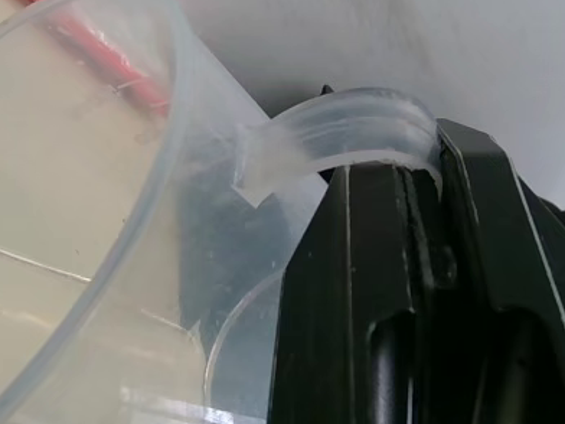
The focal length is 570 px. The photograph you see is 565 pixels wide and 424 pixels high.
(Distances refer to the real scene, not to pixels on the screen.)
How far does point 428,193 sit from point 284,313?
24 mm

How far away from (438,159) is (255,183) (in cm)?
2.7

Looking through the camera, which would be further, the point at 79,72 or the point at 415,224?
the point at 79,72

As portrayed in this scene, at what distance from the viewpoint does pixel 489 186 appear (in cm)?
6.6

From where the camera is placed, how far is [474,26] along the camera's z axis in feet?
2.548

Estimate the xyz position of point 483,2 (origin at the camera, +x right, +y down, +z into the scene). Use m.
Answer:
(0.282, -0.295, 0.749)

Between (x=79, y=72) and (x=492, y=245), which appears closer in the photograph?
(x=492, y=245)

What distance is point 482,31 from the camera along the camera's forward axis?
780 mm

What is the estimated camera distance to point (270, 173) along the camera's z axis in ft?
0.270

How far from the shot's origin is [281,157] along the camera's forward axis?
8.2cm

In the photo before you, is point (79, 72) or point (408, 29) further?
point (408, 29)

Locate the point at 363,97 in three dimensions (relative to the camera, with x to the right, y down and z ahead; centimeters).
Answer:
(1.2, -1.7, 8.0)

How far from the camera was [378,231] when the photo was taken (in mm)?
64

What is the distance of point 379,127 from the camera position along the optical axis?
7.7 centimetres

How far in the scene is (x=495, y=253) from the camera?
61 millimetres

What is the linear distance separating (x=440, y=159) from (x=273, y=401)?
0.037 m

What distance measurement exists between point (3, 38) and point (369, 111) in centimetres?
10.7

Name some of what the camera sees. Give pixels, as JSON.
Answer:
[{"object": "clear cup", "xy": [46, 255]}]
